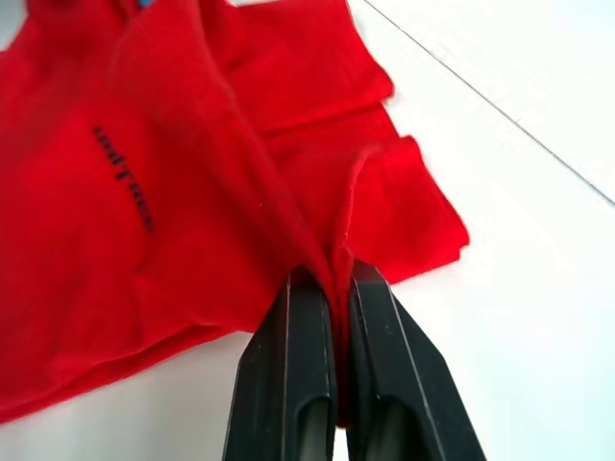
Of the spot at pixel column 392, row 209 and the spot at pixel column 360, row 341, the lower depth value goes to the spot at pixel column 360, row 341.
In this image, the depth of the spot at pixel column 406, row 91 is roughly 0.219 m.
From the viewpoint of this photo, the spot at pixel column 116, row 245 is 0.170 m away.
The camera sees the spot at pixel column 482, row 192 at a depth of 0.189 m.
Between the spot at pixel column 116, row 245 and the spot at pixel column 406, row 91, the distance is 0.176 m.
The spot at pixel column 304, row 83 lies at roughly 0.208 m from the camera.
